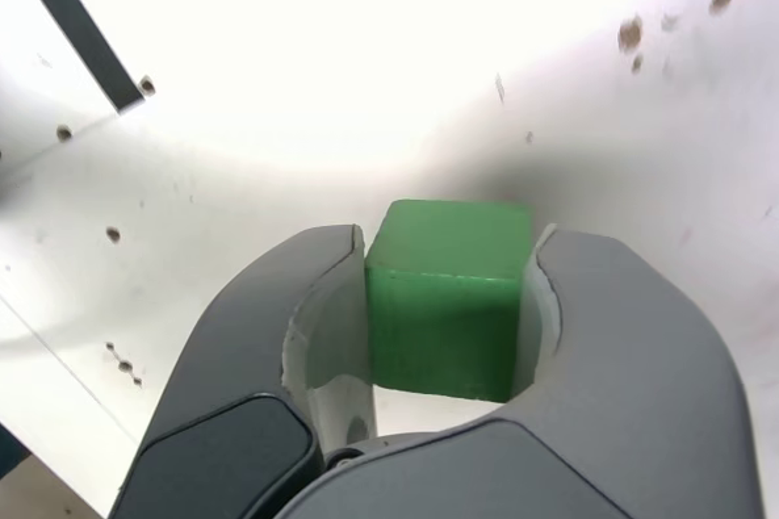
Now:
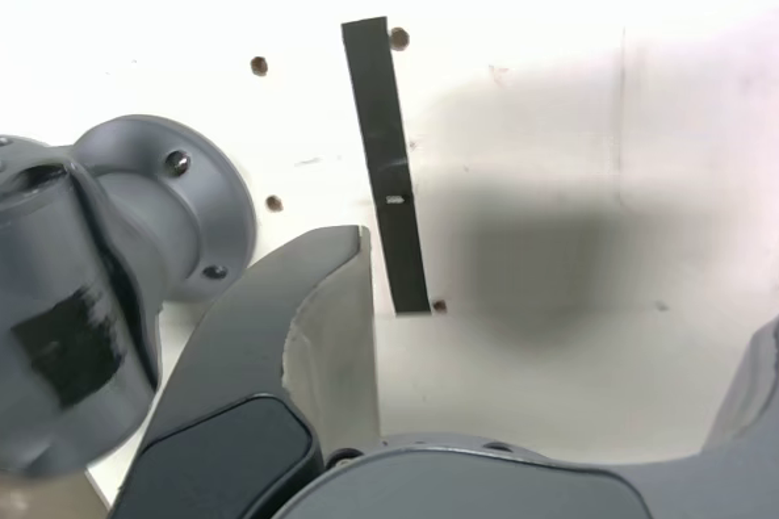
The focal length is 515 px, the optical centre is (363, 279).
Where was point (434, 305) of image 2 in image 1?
[143, 86]
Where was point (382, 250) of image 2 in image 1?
[69, 42]
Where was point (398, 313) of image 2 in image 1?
[120, 108]
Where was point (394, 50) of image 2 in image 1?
out of view
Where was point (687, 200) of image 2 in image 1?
out of view
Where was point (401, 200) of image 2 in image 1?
out of view
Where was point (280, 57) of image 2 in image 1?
out of view
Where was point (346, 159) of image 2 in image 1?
out of view
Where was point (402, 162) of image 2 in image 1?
out of view
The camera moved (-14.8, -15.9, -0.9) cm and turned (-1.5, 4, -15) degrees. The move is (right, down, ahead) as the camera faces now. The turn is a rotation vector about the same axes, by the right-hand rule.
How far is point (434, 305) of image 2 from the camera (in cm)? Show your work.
Same point in image 1: (143, 86)
Lens distortion: small
Corrected for the turn = (143, 86) rotated by (1.5, -4, 15) degrees = (159, 7)
Disparity in y = 7 − 305 = -298 px
Pixels from centre = 7 − 279 = -272 px
Depth = (focal length × move down − pixels from centre × move ahead) ÷ disparity = (515 × (-15.9) − (-272) × (-0.9)) ÷ (-298) = (-8188.5 − 244.8) ÷ (-298) = -8433.3 ÷ (-298) = 28.3 cm
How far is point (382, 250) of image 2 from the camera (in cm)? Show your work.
Same point in image 1: (69, 42)
Lens distortion: small
Corrected for the turn = (69, 42) rotated by (1.5, -4, 15) degrees = (94, -61)
Disparity in y = -61 − 250 = -311 px
Pixels from centre = -61 − 279 = -340 px
Depth = (focal length × move down − pixels from centre × move ahead) ÷ disparity = (515 × (-15.9) − (-340) × (-0.9)) ÷ (-311) = (-8188.5 − 306) ÷ (-311) = -8494.5 ÷ (-311) = 27.3 cm
